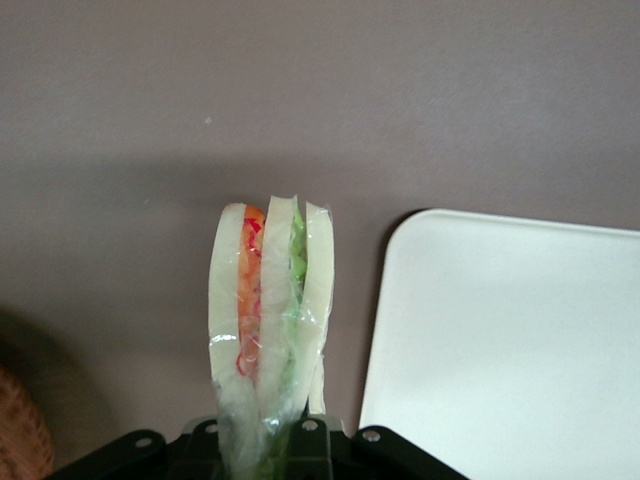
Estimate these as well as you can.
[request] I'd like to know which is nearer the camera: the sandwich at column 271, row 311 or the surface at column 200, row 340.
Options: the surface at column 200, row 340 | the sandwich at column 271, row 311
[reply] the sandwich at column 271, row 311
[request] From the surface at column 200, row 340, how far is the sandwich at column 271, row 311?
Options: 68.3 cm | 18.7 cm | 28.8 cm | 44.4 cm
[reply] 18.7 cm
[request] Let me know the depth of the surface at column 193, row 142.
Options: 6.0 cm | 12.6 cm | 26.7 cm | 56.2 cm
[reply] 26.7 cm
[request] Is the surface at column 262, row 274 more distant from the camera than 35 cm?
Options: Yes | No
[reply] No
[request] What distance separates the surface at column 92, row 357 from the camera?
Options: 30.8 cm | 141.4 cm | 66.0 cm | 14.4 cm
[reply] 30.8 cm
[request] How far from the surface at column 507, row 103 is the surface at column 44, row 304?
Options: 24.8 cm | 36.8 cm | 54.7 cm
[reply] 36.8 cm
